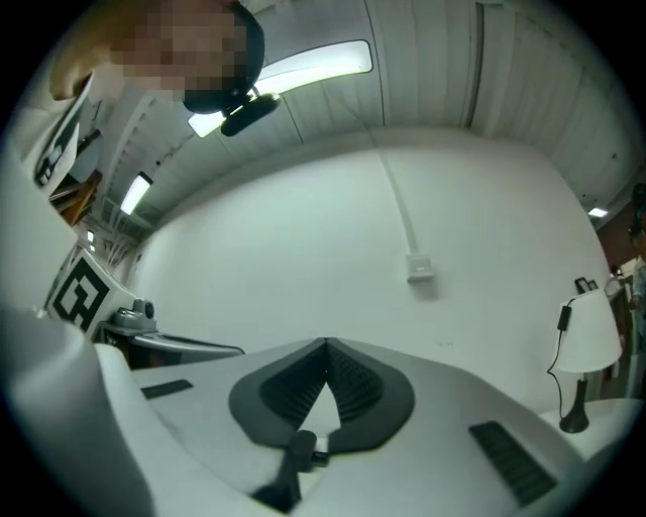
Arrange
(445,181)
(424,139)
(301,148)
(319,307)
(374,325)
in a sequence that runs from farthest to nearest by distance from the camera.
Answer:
(301,148), (424,139), (445,181), (319,307), (374,325)

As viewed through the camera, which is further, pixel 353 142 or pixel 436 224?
pixel 353 142

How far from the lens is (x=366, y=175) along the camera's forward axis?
2.538 ft

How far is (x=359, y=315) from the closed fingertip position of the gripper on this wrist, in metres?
0.440

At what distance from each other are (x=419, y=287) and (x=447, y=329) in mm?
176

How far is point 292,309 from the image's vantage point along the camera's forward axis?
57.9cm

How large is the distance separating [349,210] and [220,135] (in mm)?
1472

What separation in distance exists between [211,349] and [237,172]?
5.682ft

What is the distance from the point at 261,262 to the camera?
2.350 feet

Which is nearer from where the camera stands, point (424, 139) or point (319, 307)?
point (319, 307)

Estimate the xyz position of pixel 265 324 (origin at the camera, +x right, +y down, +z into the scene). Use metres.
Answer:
(-0.245, 0.265, 0.581)

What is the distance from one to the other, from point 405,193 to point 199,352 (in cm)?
85.1

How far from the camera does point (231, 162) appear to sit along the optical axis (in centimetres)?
130.3

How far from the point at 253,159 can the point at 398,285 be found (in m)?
1.700

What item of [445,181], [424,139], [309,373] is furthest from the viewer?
[424,139]

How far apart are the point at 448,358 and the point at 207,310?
1.105m

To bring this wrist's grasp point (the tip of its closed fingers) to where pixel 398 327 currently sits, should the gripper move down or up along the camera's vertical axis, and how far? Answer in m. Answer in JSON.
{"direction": "down", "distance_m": 0.169}

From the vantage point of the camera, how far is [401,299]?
488 mm

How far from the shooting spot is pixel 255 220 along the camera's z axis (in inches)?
33.99

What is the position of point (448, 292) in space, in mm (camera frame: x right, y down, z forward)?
(435, 112, 447)

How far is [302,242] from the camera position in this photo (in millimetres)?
695

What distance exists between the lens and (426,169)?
691 millimetres

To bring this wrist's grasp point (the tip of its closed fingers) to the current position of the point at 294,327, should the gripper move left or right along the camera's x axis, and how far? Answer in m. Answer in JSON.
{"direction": "left", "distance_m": 0.111}

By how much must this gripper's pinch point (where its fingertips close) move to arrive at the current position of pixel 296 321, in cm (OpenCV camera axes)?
(-10.4, 18.1, 44.9)

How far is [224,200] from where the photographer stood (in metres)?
1.117

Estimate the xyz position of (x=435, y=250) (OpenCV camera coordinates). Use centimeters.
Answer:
(42.8, -3.8, 51.7)

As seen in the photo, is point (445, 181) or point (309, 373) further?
point (445, 181)
